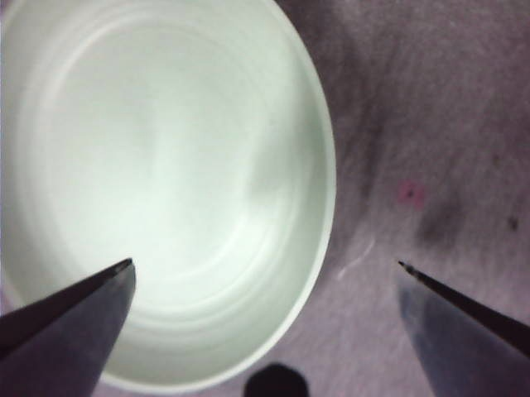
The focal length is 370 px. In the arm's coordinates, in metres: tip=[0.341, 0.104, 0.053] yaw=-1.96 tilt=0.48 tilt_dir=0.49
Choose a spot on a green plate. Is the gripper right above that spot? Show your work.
Green plate: at (166, 165)
Where the gripper would land: (302, 248)
Offset right in the picture: about -0.072 m
Offset up in the picture: about 0.036 m
Picture right, in the arm's axes = (cos(yaw), sin(yaw)) = (cos(-1.96), sin(-1.96)) = (-0.379, -0.925)
Picture up, in the arm's axes = (-sin(yaw), cos(yaw)) = (0.925, -0.379)
Move = offset right * picture right + offset up * picture up = -0.072 * (-0.379, -0.925) + 0.036 * (0.925, -0.379) = (0.061, 0.053) m
New position = tip + move = (0.341, 0.104) + (0.061, 0.053) = (0.402, 0.157) m
Distance to move = sqrt(0.061^2 + 0.053^2) = 0.081 m
Lined up (within 0.02 m)? 0.081 >= 0.02, so no
